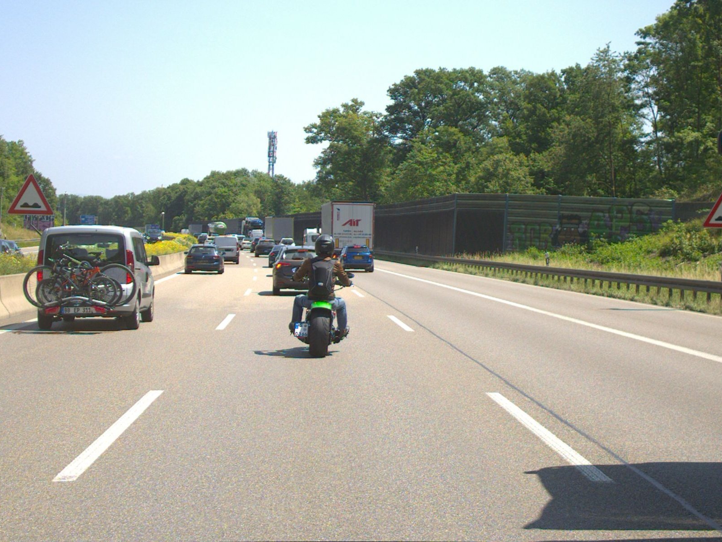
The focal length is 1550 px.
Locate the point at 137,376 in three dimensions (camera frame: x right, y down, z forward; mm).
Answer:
(-2543, 1199, 17575)

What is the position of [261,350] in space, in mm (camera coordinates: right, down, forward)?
(-1432, 1142, 22323)

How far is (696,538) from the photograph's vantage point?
8260mm

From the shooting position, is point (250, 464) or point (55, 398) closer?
point (250, 464)

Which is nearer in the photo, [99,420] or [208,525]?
[208,525]

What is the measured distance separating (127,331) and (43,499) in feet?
56.7

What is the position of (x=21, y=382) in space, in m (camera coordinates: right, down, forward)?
(-3.70, 1.21, 16.81)

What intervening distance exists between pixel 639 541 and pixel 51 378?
10.3 metres

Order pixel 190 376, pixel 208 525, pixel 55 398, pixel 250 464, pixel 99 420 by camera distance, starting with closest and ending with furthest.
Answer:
pixel 208 525, pixel 250 464, pixel 99 420, pixel 55 398, pixel 190 376

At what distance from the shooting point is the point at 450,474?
10.5 m

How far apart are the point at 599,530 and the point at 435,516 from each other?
949 mm

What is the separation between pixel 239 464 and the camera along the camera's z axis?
10.8 meters

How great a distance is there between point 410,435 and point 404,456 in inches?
55.0

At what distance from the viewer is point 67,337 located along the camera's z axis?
82.3 feet

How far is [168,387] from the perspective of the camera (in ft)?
54.0

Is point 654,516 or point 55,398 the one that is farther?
point 55,398

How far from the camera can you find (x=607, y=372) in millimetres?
19233

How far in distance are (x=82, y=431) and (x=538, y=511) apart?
486 centimetres

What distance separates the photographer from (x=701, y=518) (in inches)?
344

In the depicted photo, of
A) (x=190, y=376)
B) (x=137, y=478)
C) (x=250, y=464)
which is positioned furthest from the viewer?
(x=190, y=376)

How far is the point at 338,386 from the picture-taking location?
55.0 ft

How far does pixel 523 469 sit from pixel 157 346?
12784 mm

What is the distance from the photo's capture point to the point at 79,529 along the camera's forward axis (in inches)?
327
